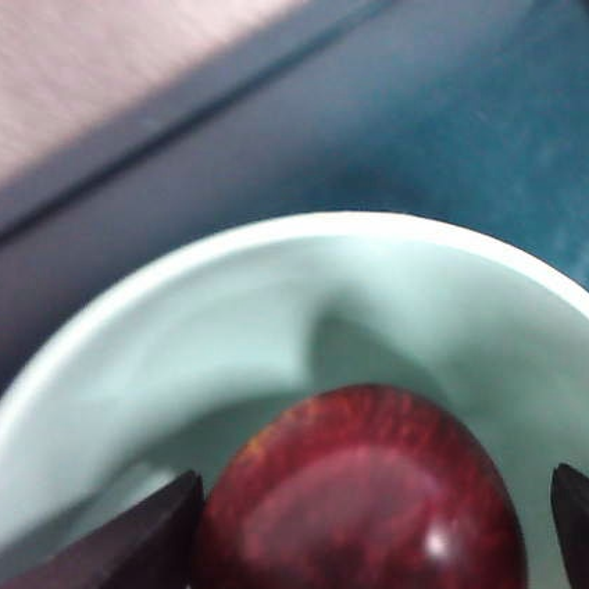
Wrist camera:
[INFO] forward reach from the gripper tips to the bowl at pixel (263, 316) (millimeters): 23
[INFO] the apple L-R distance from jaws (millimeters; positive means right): -4
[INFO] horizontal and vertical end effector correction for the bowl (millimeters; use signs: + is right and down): (-26, -27)
